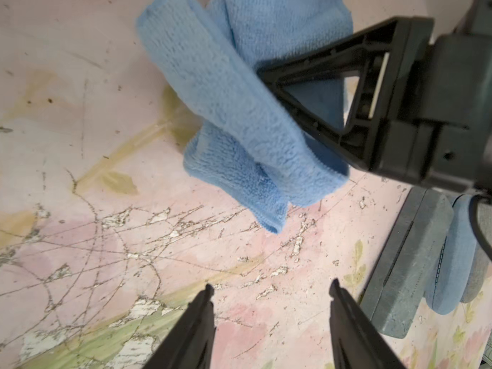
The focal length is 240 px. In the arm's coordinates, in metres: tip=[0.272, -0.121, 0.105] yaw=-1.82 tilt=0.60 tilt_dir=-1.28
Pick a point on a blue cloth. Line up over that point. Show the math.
Blue cloth: pixel (276, 13)
Going straight down, the gripper lands at: (208, 222)
Offset right in the image ≈ 0.032 m
Offset up in the image ≈ 0.123 m
Image right, in the arm's axes = (cos(yaw), sin(yaw)) = (cos(-1.82), sin(-1.82)) = (-0.247, -0.969)
Image up, in the arm's axes = (-sin(yaw), cos(yaw)) = (0.969, -0.247)
Move = offset right × image right + offset up × image up = 0.032 × (-0.247, -0.969) + 0.123 × (0.969, -0.247) = (0.111, -0.061) m
New position = tip + move = (0.272, -0.121) + (0.111, -0.061) = (0.383, -0.182) m
Distance to move = √(0.111² + (-0.061)²) = 0.127 m
Lined up already (within 0.02 m)? 0.127 ≥ 0.02, so no
